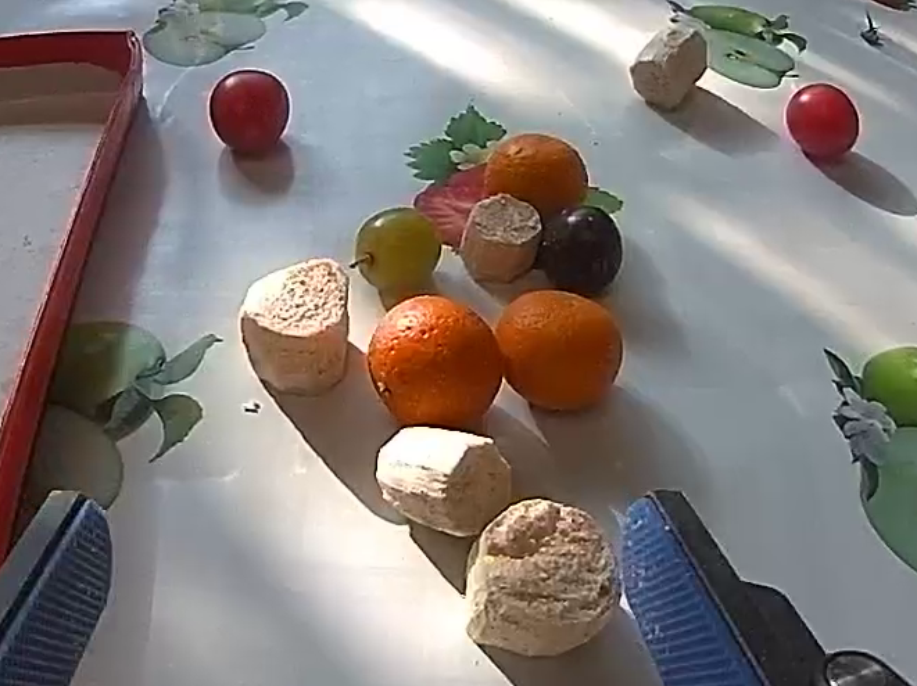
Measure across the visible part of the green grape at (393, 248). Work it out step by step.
True span ≈ 2.7 cm
Edges: (354, 248), (441, 248)
Span in the image = 441 - 354 = 87 px
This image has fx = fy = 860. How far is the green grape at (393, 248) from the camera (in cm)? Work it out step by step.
Distance = focal length · true span / span in the image = 860 · 2.7 / 87 = 26.7 cm
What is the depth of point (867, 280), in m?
0.27
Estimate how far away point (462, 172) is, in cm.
32.0
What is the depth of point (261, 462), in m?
0.23
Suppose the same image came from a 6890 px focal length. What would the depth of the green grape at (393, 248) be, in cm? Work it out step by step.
Distance = focal length · true span / span in the image = 6890 · 2.7 / 87 = 213.8 cm
